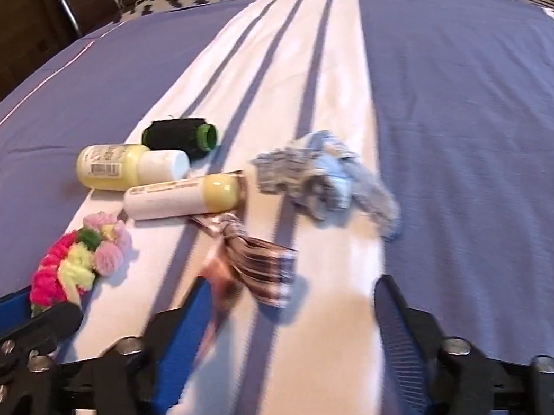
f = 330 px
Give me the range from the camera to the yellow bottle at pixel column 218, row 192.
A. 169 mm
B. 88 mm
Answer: A
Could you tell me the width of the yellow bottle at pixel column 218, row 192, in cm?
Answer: 1.9 cm.
